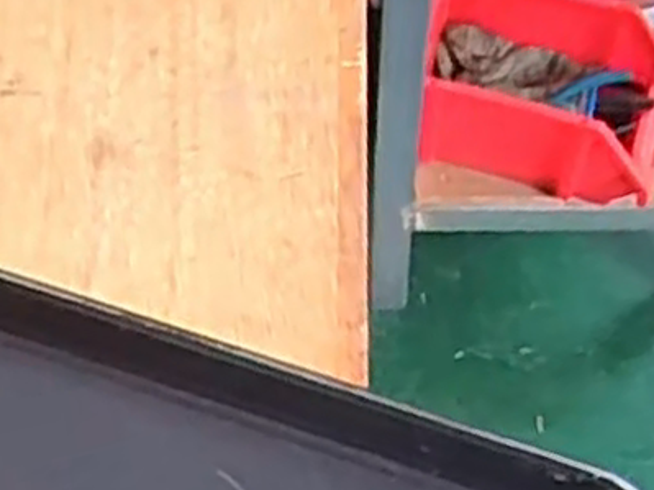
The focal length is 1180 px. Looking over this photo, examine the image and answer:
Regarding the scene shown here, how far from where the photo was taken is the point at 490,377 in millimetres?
1245

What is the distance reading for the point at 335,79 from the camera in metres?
0.509

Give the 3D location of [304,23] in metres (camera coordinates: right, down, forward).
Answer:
(-0.010, -0.096, 0.528)

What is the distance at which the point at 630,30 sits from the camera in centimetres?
111.0

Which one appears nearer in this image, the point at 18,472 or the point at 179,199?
the point at 18,472

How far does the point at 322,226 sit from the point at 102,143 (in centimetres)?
9.9

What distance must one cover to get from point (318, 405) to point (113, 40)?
203mm

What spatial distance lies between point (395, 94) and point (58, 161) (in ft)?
1.837

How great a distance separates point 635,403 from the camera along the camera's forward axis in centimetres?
123.5

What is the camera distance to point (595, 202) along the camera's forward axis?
1135mm

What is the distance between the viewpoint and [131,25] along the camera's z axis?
1.740 feet

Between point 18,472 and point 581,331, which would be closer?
point 18,472

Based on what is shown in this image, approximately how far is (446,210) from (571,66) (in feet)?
0.595

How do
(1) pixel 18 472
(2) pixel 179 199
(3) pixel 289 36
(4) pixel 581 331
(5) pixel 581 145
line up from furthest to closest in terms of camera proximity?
(4) pixel 581 331
(5) pixel 581 145
(3) pixel 289 36
(2) pixel 179 199
(1) pixel 18 472

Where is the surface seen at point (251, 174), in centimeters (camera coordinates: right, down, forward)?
(-3.0, -2.8, 48.1)

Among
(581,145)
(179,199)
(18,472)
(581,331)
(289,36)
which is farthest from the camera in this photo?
(581,331)

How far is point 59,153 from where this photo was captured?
489 mm

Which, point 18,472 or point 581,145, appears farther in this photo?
point 581,145

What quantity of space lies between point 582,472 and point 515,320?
93.3 cm

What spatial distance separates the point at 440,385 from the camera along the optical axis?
125.0cm

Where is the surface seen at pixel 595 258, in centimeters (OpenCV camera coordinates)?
(30.4, 1.5, 133.5)

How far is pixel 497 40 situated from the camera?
3.848 feet

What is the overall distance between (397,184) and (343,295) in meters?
0.677
